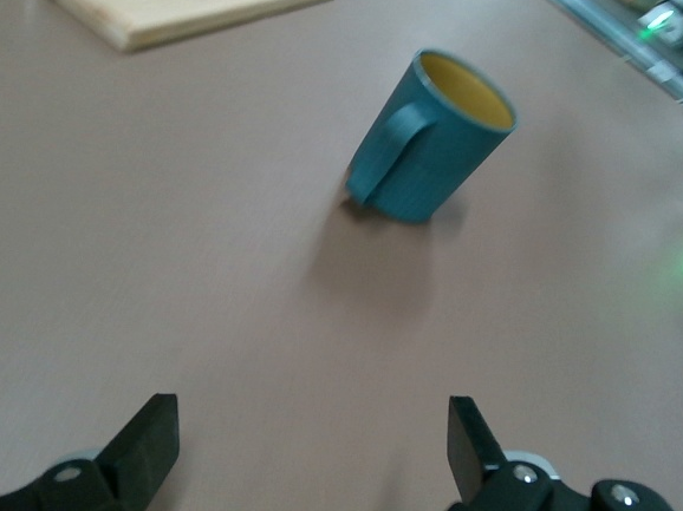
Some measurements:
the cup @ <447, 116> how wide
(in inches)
roughly 2.8 in
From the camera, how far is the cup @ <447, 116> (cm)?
Approximately 26.6 cm.
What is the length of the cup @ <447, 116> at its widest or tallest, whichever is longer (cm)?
My estimate is 11.8 cm.
